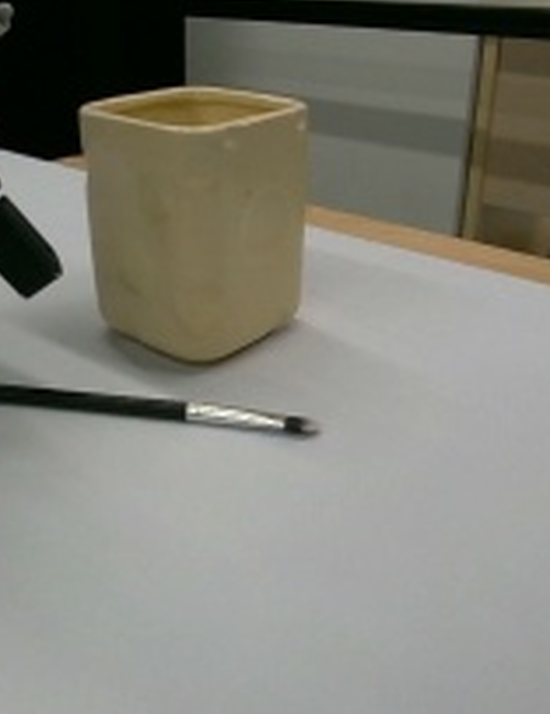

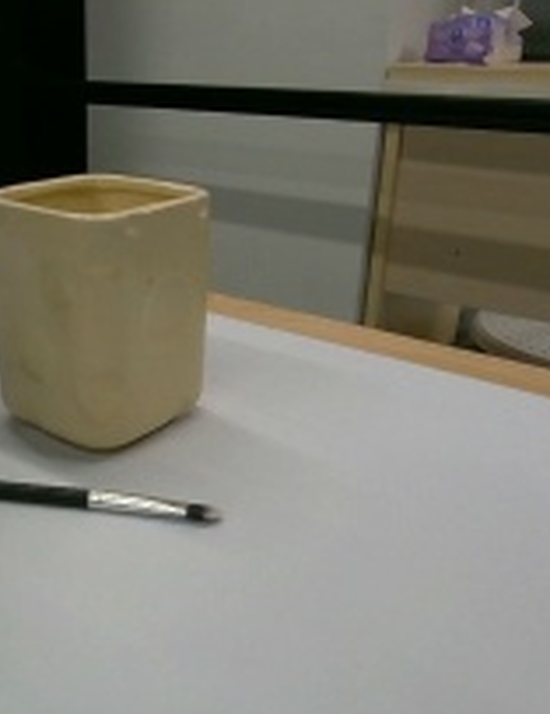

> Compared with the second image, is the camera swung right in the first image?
No.
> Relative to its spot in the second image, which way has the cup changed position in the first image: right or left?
Right.
